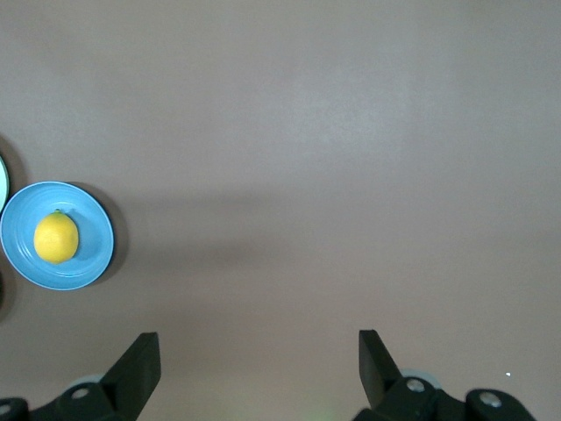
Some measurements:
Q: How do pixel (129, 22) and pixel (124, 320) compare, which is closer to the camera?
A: pixel (129, 22)
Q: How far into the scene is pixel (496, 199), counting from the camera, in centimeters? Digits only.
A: 61
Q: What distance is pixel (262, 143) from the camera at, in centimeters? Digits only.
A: 59
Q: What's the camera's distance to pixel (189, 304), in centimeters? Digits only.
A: 64
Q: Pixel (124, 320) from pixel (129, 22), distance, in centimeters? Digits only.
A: 53
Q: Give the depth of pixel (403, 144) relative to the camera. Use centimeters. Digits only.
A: 59
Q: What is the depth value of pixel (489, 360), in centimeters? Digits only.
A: 66
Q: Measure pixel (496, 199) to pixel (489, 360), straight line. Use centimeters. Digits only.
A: 32
